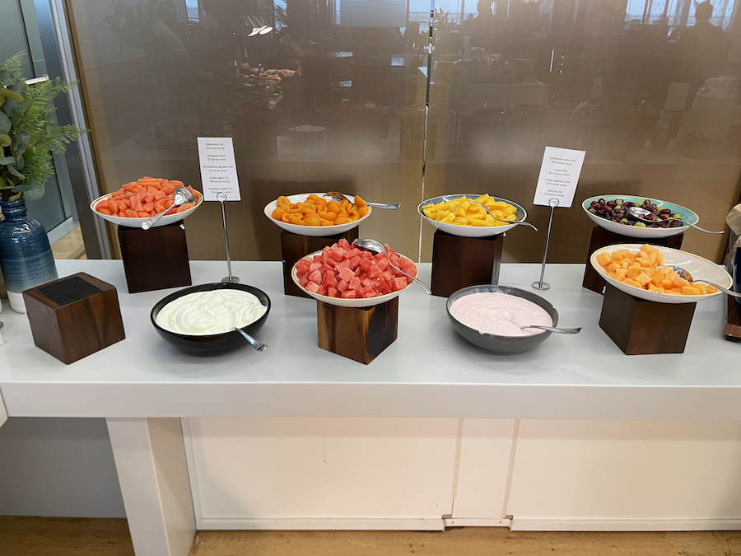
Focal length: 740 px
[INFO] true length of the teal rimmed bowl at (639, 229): 0.29 m
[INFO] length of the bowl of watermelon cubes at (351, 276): 0.27 m
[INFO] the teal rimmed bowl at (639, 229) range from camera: 1.84 m
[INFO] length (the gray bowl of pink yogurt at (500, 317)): 0.25 m
